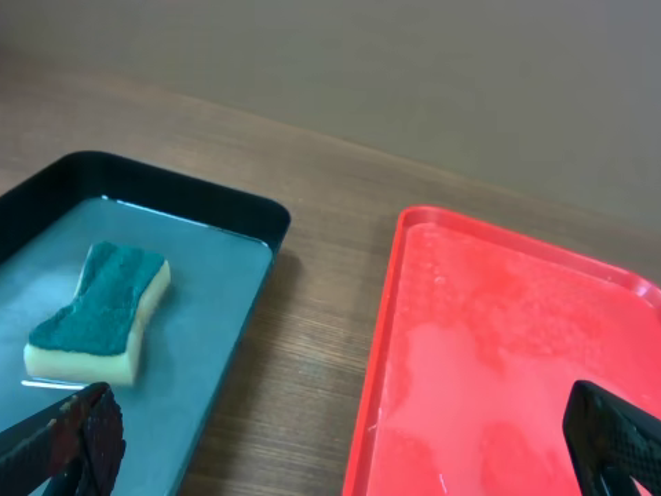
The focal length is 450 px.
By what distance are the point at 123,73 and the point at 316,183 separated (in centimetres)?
32.8

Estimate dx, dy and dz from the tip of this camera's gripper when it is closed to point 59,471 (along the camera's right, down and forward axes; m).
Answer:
(-0.050, 0.005, -0.016)

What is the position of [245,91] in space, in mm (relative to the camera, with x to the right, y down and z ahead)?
(-111, -206, 592)

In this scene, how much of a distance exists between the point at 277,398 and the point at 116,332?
3.98 inches

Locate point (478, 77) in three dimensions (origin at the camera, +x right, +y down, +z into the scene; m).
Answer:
(0.181, -0.207, 0.538)

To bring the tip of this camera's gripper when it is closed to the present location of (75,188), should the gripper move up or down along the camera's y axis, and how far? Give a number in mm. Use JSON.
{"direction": "up", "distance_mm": 82}

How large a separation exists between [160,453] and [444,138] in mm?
495

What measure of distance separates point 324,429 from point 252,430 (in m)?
0.042

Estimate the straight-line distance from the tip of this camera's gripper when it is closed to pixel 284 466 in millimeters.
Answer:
174

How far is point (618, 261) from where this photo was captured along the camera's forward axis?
0.519 metres

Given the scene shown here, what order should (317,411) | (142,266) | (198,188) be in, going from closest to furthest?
1. (317,411)
2. (142,266)
3. (198,188)

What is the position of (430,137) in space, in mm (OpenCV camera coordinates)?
(132, -147, 587)

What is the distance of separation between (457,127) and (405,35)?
0.132 m

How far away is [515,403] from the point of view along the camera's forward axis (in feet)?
1.022

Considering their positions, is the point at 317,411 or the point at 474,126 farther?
the point at 474,126

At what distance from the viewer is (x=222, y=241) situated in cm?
37.4

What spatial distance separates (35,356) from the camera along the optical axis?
23.6cm

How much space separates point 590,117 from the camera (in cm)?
54.2

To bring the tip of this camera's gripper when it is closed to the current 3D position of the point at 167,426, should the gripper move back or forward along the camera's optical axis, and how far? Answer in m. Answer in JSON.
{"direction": "forward", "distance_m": 0.149}

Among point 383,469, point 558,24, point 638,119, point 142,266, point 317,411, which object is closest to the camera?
point 383,469

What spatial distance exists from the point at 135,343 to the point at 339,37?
0.434 m

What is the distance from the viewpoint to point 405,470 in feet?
0.833

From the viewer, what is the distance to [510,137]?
571 millimetres

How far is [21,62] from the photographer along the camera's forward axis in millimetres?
568

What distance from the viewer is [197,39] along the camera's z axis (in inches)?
22.25

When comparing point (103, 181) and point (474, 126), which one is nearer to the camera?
point (103, 181)

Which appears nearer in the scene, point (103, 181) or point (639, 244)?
point (103, 181)
